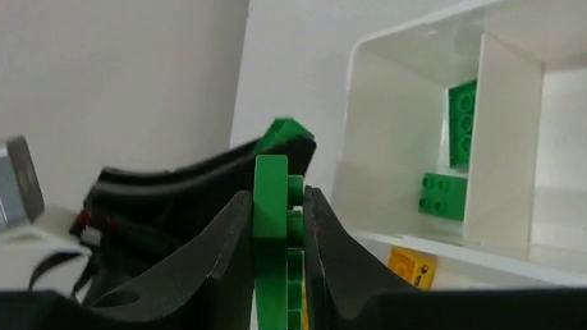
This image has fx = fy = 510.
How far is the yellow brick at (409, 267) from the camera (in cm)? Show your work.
True size ~ 3.8 cm
Opposite edges: (387, 262), (434, 274)
Size in the image = sqrt((434 - 387)**2 + (274 - 262)**2) = 49 px
Depth = focal length * true size / size in the image = 510 * 3.8 / 49 = 39.6 cm
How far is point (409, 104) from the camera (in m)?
0.394
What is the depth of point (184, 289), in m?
0.078
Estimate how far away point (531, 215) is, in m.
0.321
